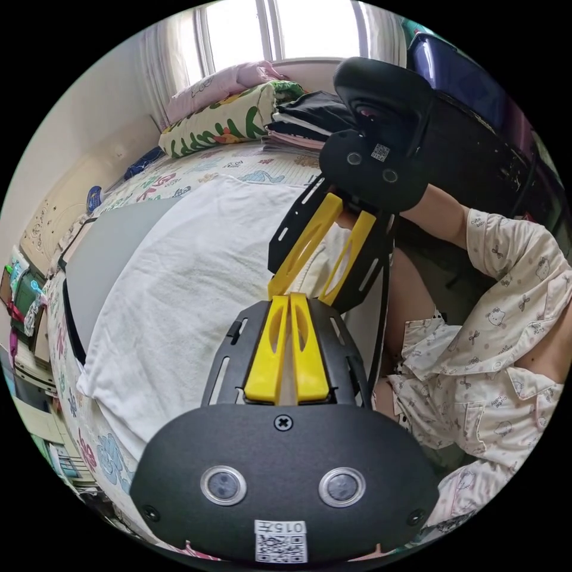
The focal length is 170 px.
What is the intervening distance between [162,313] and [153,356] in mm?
57

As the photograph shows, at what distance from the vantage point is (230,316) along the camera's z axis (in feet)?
0.594

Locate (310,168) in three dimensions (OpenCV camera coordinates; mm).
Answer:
(66, -376, 426)

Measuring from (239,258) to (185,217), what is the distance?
18.0 centimetres

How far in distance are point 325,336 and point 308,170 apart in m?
0.506

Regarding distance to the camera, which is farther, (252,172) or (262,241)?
(252,172)

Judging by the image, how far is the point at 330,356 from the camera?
7.6 cm

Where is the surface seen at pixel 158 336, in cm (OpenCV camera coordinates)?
(-16.6, 5.7, 17.0)

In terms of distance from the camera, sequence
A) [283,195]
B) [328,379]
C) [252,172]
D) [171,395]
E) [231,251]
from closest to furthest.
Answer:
[328,379]
[171,395]
[231,251]
[283,195]
[252,172]

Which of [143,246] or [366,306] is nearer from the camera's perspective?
[366,306]

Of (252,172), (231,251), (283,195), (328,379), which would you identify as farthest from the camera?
(252,172)

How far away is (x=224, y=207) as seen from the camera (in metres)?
0.281

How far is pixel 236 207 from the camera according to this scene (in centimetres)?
27.9

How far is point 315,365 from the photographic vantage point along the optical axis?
0.236 feet

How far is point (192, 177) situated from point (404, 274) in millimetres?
832

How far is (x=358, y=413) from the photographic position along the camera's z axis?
0.047 m

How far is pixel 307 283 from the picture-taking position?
203mm

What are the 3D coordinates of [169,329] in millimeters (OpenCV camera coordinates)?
(-149, 47, 173)

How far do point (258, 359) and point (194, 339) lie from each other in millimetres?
134

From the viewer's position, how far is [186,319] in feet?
0.584

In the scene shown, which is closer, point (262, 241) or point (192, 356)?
point (192, 356)

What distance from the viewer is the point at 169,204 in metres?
0.381

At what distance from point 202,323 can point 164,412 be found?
5.07 inches
